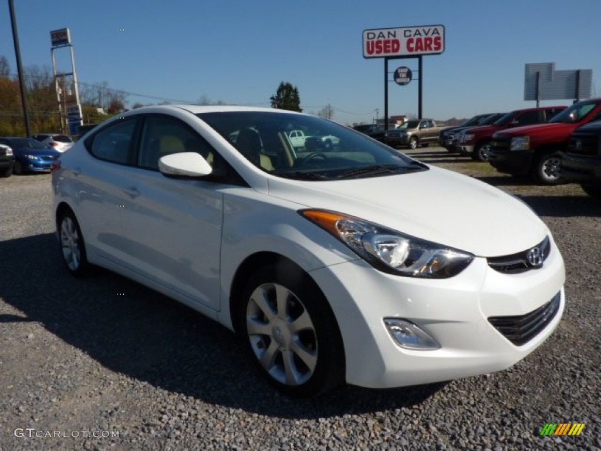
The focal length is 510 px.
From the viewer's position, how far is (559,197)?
8828 millimetres

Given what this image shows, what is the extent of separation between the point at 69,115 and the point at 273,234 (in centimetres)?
3004

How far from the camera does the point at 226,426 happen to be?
2443mm

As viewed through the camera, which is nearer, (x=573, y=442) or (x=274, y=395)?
(x=573, y=442)

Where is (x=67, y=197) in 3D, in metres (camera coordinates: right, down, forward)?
(-2.10, -0.26, 4.59)

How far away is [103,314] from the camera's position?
3859mm

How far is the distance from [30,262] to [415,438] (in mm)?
4584

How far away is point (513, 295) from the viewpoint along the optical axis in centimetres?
232

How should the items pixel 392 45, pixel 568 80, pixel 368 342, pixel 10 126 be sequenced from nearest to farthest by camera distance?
pixel 368 342 < pixel 568 80 < pixel 392 45 < pixel 10 126

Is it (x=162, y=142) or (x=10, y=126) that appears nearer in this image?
(x=162, y=142)

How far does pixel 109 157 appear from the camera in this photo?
13.6ft

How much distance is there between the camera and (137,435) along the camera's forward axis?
2.38m

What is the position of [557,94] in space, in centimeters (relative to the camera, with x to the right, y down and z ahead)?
(1392, -711, 2758)

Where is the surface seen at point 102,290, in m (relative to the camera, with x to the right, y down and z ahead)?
(-1.71, 0.56, 4.39)

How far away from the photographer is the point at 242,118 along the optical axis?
11.5 feet

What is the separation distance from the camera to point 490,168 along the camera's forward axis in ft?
46.8

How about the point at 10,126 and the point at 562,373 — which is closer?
the point at 562,373

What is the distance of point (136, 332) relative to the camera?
11.6 ft

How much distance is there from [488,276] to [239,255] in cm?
126

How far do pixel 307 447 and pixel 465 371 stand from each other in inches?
31.2

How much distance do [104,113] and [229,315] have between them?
59.6 metres

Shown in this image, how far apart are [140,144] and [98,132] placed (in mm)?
943

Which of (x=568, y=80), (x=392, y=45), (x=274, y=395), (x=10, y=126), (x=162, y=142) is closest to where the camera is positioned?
(x=274, y=395)
